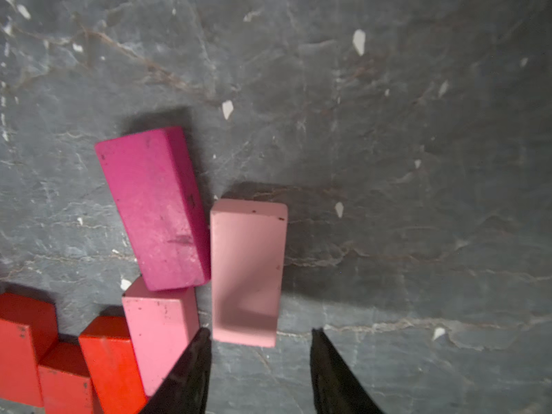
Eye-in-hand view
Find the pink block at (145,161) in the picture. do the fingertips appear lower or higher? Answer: lower
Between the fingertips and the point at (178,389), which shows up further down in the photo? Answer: the point at (178,389)
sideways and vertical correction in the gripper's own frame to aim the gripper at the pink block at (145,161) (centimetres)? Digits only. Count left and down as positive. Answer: 4, -6
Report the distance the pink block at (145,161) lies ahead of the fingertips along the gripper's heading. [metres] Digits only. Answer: 0.02
